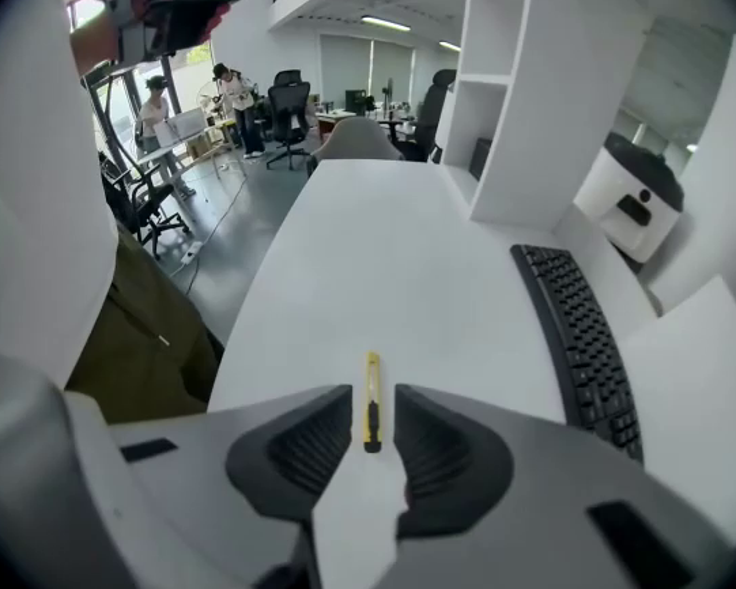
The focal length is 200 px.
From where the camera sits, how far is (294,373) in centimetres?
21.1

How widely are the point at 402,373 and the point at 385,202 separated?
0.332 meters

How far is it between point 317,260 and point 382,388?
0.201 metres

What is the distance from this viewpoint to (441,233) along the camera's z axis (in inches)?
13.43

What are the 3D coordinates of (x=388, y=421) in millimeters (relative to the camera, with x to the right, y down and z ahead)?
(19, 125, 186)

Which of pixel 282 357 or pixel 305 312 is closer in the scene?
pixel 282 357

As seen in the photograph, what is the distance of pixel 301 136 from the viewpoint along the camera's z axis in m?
1.962

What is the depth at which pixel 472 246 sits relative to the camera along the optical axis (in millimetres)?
323

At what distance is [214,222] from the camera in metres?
1.627

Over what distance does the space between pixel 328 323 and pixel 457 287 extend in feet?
0.596

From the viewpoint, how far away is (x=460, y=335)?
0.769ft

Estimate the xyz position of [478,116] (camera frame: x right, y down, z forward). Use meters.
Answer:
(0.280, -0.453, 0.376)

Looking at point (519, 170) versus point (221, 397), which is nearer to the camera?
point (221, 397)

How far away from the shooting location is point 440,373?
0.689 feet

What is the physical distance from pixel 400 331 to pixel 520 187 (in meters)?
0.341

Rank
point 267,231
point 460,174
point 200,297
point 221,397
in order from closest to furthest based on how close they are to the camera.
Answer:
point 221,397 → point 460,174 → point 200,297 → point 267,231

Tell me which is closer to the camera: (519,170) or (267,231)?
(519,170)

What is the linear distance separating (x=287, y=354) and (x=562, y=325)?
1.143ft

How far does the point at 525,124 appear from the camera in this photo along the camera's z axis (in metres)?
0.204

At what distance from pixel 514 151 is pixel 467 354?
1.068 feet

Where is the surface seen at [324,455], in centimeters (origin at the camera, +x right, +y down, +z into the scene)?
(-2.1, 7.5, 8.2)

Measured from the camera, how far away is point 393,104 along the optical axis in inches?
174.88

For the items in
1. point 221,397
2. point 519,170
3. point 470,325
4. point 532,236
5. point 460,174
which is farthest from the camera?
point 460,174
